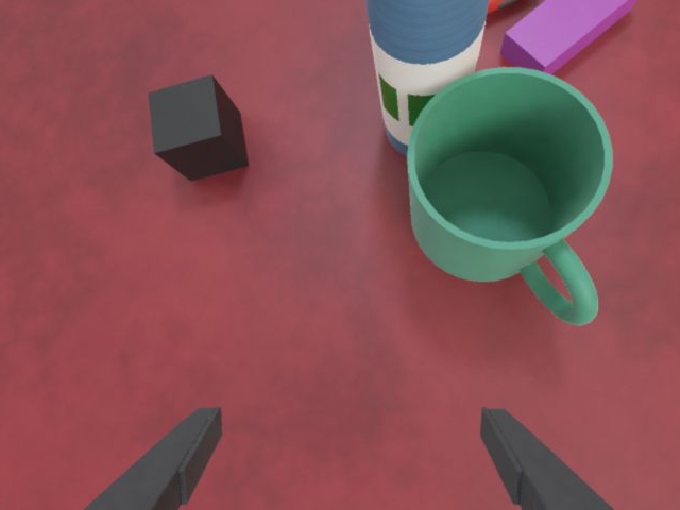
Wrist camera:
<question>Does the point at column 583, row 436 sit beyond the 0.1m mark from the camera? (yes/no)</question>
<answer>Yes.</answer>
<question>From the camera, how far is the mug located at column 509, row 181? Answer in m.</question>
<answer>Roughly 0.250m.</answer>
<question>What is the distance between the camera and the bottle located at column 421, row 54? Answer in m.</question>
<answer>Roughly 0.175m.</answer>
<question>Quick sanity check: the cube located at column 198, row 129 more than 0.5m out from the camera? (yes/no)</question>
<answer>No.</answer>
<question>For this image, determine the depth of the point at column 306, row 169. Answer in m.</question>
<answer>Roughly 0.281m.</answer>
